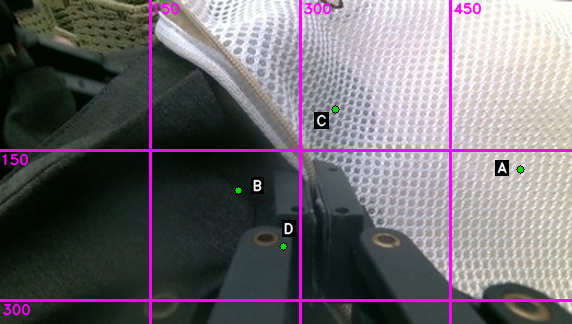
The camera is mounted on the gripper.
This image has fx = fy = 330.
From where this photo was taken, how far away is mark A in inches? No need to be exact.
6

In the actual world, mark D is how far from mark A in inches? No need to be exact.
5

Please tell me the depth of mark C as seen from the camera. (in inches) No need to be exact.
5

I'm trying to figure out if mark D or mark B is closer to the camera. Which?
mark D

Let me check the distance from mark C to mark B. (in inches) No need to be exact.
2

